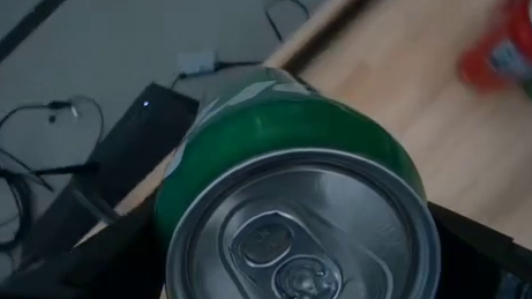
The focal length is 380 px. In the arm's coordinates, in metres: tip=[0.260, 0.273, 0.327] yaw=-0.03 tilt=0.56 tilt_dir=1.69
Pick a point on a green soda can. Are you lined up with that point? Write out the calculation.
Green soda can: pixel (290, 216)
Where the gripper would land: (275, 215)
Error right in the image ≈ 0.003 m
Error up in the image ≈ -0.001 m
Image right, in the arm's axes = (cos(yaw), sin(yaw)) = (cos(-0.03), sin(-0.03)) = (1.000, -0.030)
Image up, in the arm's axes = (-sin(yaw), cos(yaw)) = (0.030, 1.000)
Move = error right * image right + error up * image up = 0.003 * (1.000, -0.030) + (-0.001) * (0.030, 1.000) = (0.003, -0.001) m
Target = tip + move = (0.260, 0.273) + (0.003, -0.001) = (0.263, 0.272) m
Length of the move = sqrt(0.003^2 + (-0.001)^2) = 0.003 m
Lined up (within 0.02 m)? 0.003 < 0.02, so yes
